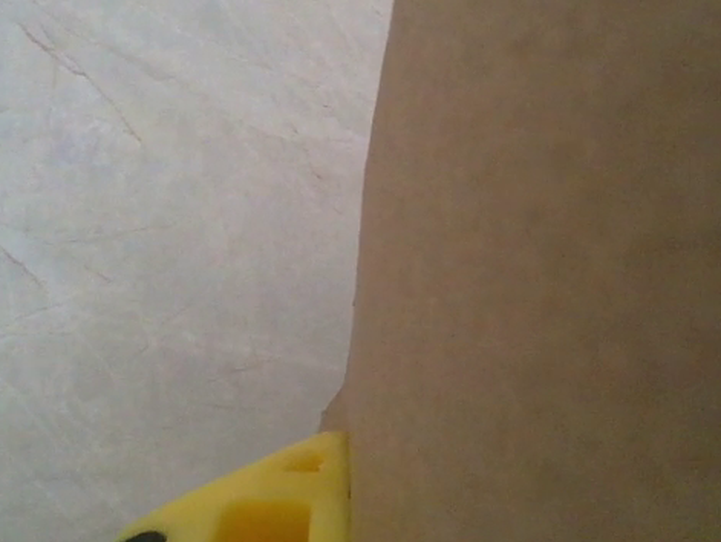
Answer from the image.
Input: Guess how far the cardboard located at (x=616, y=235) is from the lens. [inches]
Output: 1.8 inches
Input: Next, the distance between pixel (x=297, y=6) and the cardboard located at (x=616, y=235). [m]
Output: 0.219 metres
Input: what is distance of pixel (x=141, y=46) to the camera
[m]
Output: 0.199 metres
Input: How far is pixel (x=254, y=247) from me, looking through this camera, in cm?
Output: 20.2 centimetres
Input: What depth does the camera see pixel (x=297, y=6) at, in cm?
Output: 23.4 centimetres
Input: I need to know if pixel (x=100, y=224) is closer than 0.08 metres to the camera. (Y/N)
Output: N
